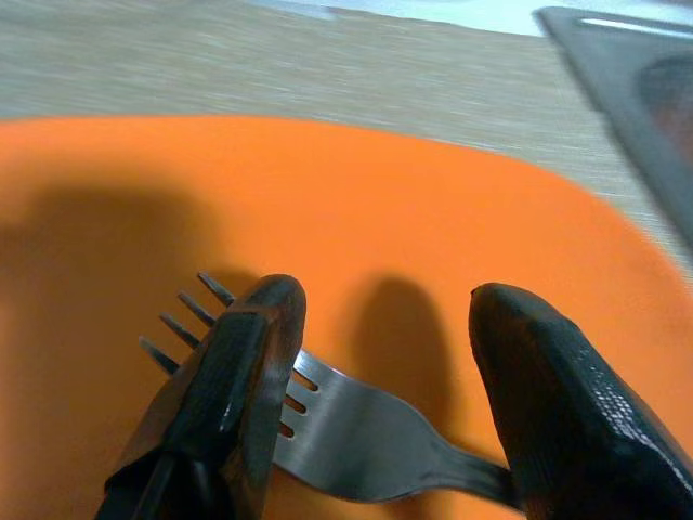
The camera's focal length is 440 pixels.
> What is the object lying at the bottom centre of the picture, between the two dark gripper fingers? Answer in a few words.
A fork
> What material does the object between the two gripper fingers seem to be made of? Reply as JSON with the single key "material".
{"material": "metal"}
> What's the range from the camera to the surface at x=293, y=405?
10.1 cm.
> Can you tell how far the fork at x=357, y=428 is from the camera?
9.7 cm.
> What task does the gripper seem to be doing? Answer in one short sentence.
The gripper seems to be picking up or placing a fork on an orange surface.
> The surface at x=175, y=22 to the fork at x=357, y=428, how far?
24.6 cm.
